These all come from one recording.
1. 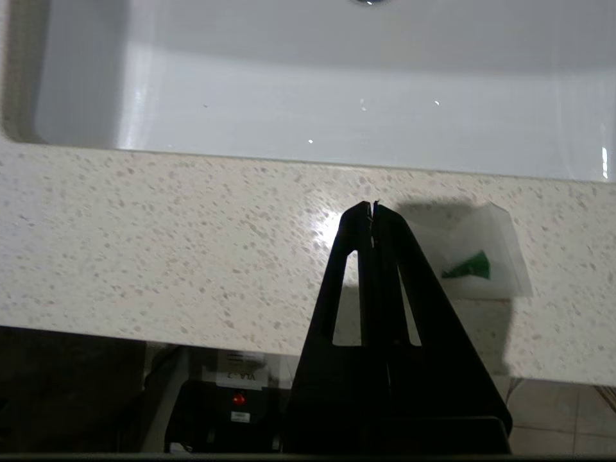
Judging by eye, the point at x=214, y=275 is 29 cm from the camera.
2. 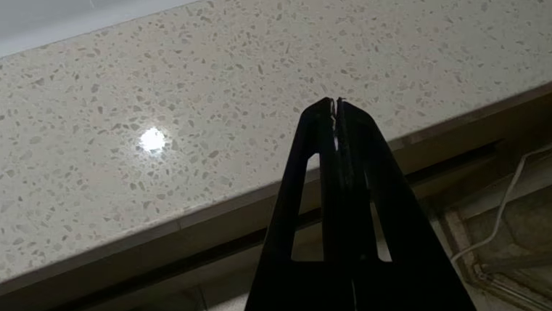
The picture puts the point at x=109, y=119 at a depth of 27 cm.
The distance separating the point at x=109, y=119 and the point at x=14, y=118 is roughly 5 cm.
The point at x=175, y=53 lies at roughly 29 cm from the camera.
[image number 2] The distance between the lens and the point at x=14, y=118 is 27 cm.
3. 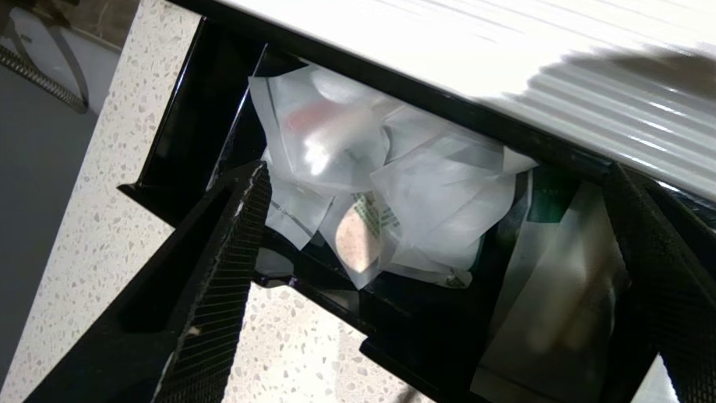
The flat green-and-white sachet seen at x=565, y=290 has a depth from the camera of 16 cm.
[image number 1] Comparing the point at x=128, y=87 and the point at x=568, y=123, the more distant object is the point at x=128, y=87.
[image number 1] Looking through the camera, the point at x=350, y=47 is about 42 cm away.
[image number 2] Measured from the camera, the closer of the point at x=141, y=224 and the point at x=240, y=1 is the point at x=141, y=224.
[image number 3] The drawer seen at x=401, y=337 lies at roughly 19 cm from the camera.
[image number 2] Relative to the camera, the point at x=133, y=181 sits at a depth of 26 cm.
